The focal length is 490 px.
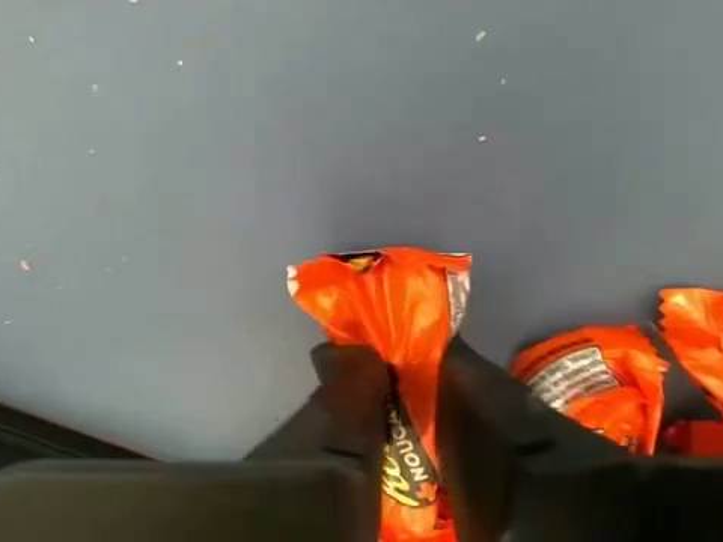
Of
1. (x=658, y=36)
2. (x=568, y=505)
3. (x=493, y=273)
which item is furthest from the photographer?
(x=493, y=273)

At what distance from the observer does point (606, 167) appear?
0.294ft

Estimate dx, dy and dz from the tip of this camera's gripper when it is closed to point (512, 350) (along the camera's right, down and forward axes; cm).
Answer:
(2.6, -0.2, 0.2)

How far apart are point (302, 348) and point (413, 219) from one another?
4.3cm

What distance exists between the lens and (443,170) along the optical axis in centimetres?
9.3

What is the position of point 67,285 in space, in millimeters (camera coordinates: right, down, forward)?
(-70, 3, 114)

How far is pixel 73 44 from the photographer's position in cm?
8.7

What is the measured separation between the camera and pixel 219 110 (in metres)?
0.091

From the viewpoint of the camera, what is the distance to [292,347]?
0.384 ft

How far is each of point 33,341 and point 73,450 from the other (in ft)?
0.116

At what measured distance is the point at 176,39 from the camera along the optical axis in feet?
0.279

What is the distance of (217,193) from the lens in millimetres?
99

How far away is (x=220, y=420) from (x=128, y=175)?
70mm

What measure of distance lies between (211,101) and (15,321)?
0.081 metres

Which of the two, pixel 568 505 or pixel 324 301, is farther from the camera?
pixel 324 301

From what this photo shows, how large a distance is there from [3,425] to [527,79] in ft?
0.516

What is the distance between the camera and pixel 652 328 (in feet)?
0.340

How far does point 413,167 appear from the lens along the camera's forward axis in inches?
3.66

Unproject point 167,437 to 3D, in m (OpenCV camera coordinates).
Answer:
(-0.055, 0.048, 0.138)

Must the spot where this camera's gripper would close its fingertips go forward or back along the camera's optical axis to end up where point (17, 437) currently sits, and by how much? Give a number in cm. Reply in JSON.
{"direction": "forward", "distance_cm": 2.3}

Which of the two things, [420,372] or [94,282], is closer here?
[420,372]

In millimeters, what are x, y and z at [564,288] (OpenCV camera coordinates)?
(43, 4, 103)

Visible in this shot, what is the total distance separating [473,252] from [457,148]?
2.2cm

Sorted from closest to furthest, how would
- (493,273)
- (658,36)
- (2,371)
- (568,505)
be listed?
1. (568,505)
2. (658,36)
3. (493,273)
4. (2,371)

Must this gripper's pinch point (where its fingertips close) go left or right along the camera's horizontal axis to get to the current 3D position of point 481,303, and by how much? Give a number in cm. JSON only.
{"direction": "right", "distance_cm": 1.7}

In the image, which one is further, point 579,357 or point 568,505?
point 579,357

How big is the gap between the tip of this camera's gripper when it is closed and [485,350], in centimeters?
2.0
